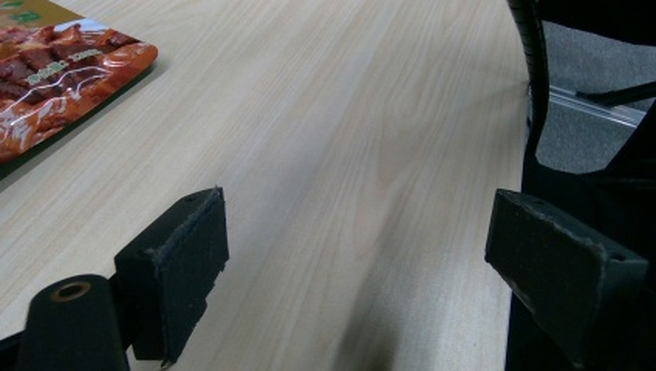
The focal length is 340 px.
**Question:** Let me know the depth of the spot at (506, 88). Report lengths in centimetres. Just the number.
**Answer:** 22.2

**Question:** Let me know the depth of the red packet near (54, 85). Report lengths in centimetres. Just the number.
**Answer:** 18.2

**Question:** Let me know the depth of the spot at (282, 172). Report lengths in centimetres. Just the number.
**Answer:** 17.3

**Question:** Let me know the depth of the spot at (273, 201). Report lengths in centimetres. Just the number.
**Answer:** 16.3

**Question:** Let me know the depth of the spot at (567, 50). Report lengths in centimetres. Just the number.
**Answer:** 136.2

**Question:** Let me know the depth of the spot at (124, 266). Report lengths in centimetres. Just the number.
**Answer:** 6.3

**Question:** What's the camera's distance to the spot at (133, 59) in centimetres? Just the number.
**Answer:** 20.1

